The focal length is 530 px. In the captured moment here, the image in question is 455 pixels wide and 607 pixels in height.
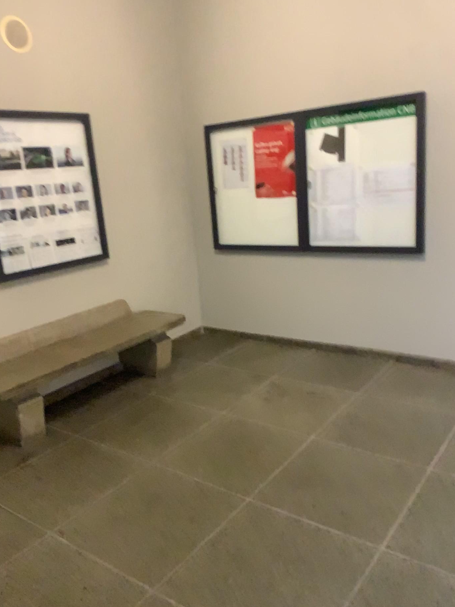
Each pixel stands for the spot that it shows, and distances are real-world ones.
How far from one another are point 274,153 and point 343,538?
3140mm

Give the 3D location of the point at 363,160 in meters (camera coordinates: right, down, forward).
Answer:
(1.03, -1.08, 4.00)

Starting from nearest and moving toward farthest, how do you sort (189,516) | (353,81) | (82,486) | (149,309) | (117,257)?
1. (189,516)
2. (82,486)
3. (353,81)
4. (117,257)
5. (149,309)

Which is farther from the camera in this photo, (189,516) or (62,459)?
(62,459)

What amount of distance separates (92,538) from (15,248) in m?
2.09

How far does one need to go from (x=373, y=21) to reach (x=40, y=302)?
3150mm

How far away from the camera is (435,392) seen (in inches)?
144

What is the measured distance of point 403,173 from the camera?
385cm

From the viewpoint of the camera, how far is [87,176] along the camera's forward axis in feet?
13.5

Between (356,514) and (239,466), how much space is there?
0.71 metres

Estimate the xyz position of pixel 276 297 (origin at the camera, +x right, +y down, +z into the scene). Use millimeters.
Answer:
(446, -54, 4789)

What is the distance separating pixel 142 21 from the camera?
4420 millimetres

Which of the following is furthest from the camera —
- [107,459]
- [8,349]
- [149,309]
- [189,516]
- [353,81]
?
[149,309]

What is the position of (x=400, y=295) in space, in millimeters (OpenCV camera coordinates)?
(1345, -65, 4097)

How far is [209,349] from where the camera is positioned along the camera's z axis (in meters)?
4.85

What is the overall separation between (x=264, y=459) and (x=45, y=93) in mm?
2930

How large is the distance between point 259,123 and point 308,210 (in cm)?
87

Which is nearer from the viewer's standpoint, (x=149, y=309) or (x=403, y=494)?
(x=403, y=494)

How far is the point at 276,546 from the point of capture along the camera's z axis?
90.5 inches

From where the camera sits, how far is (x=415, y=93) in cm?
366

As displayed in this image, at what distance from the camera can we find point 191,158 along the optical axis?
4942 millimetres

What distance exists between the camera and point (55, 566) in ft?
7.49
